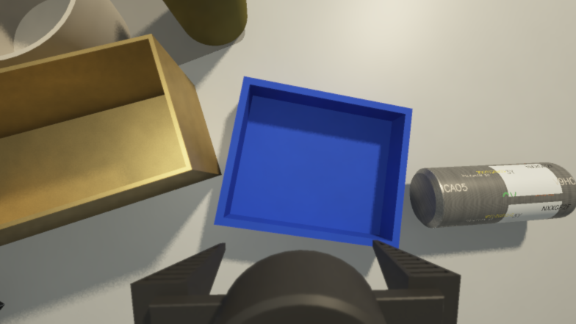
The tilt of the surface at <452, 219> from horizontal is 42°.
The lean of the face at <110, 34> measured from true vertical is 5°.
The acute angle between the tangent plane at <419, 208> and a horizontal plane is 90°.
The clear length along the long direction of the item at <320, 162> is 14 cm.
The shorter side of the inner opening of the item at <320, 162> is 11 cm.
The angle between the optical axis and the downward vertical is 5°.
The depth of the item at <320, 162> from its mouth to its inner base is 3 cm.
